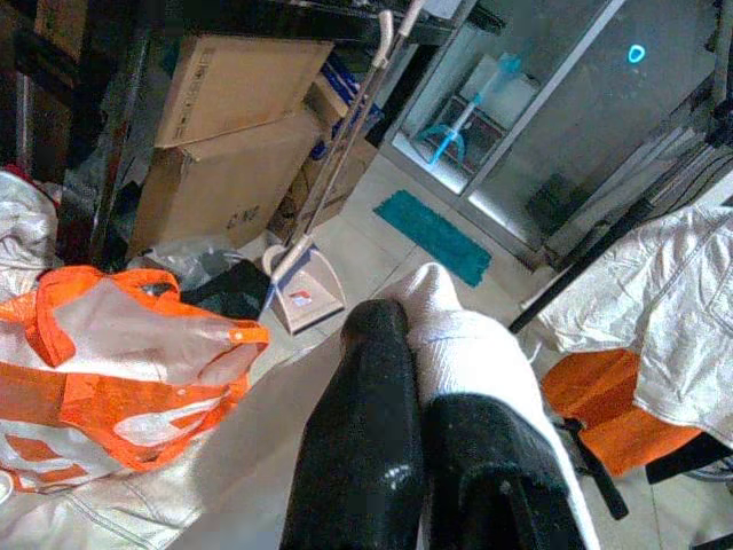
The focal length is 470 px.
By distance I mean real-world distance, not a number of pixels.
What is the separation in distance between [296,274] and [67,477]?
29.94 inches

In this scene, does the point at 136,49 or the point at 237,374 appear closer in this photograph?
the point at 136,49

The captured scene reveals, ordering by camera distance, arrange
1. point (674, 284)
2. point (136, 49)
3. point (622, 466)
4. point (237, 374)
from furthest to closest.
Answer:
point (622, 466)
point (674, 284)
point (237, 374)
point (136, 49)

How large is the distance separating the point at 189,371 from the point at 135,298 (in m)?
0.170

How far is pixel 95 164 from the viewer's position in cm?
72.5

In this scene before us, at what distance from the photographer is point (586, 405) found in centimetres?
124.7

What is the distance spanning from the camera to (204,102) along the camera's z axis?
799mm

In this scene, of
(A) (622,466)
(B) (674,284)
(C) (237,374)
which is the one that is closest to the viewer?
(C) (237,374)

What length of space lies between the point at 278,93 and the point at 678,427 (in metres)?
1.188

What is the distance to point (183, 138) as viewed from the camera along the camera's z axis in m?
0.821

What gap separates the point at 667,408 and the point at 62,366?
3.688 ft

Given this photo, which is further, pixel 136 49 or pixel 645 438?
pixel 645 438

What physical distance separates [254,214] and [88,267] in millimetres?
556

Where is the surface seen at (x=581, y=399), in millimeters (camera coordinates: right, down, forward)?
(566, 327, 1240)

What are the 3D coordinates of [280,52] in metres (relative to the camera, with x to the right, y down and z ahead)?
(-0.171, -0.432, 0.900)

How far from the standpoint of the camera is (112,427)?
0.644 metres

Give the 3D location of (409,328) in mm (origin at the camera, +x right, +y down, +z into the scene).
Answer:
(8, 10, 88)

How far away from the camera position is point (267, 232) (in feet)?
4.537

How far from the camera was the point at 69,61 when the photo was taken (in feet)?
2.456

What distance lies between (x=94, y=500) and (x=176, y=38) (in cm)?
69.7

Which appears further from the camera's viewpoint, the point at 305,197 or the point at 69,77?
the point at 305,197

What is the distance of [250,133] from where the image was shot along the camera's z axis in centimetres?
98.6

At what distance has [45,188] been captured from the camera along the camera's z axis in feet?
2.997
